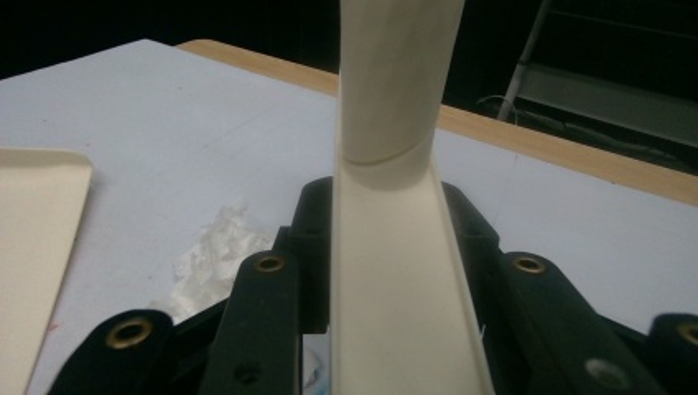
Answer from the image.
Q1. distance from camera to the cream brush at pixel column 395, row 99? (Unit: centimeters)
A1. 7.9

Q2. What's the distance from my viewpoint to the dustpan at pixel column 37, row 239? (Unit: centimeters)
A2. 22.1

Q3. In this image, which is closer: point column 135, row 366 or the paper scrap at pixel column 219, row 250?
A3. point column 135, row 366

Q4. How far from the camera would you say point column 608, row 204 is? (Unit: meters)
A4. 0.281

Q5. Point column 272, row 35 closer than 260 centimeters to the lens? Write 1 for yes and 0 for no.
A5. 1

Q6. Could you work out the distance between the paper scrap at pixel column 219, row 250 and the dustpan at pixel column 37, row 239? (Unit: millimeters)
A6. 115

